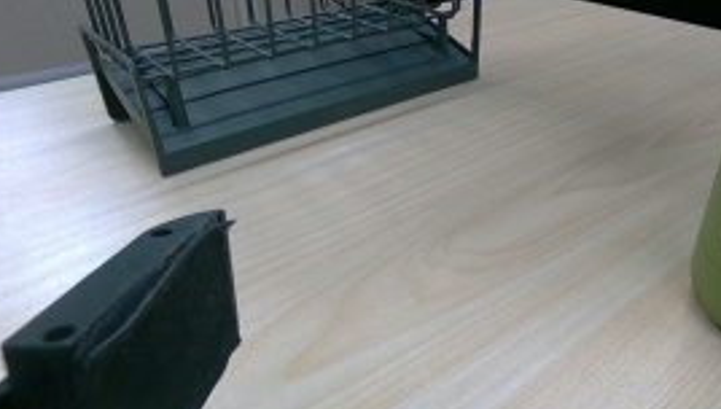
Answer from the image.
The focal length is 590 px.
larger camera distance point (76, 146) or point (369, 176): point (76, 146)
viewer distance to point (283, 117): 34.4 cm
distance camera to point (571, 281): 22.1 cm
depth diff point (547, 208) - point (219, 251): 17.2 cm
